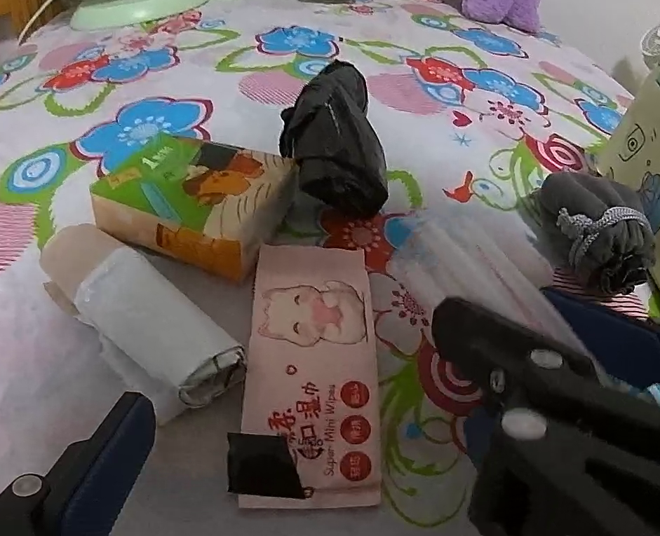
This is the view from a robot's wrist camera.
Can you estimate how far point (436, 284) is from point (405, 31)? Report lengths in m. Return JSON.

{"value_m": 0.352}

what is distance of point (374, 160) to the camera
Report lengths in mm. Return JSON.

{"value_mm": 169}

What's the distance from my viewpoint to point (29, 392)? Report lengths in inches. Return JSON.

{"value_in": 4.7}

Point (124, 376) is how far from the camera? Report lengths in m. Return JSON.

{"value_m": 0.124}

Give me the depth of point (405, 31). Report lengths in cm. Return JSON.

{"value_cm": 38.7}

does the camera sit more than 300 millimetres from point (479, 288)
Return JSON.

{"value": false}

